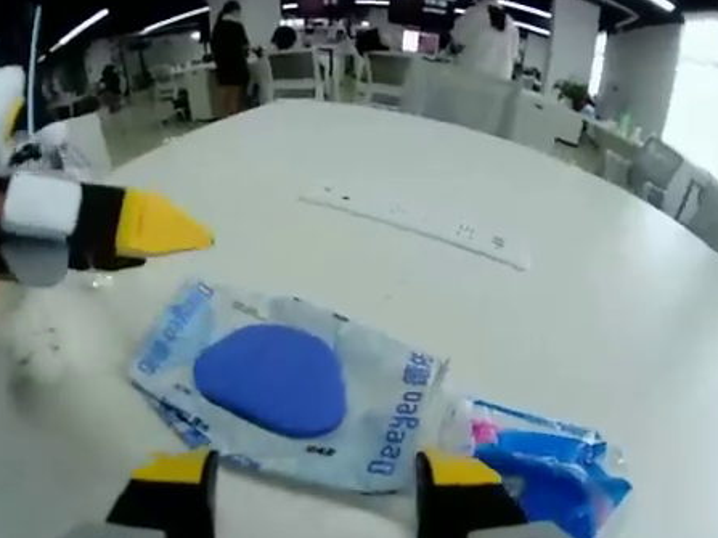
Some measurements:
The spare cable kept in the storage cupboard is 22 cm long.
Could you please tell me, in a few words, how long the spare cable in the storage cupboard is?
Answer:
22 cm
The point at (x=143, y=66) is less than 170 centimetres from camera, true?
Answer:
no
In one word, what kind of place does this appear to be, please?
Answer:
Office
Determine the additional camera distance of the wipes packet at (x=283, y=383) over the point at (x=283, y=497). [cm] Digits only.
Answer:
4.3
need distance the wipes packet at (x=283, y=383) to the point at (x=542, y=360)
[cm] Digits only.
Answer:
21.2
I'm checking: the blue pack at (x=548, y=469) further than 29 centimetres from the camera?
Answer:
no
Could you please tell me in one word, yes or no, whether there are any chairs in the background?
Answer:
Yes
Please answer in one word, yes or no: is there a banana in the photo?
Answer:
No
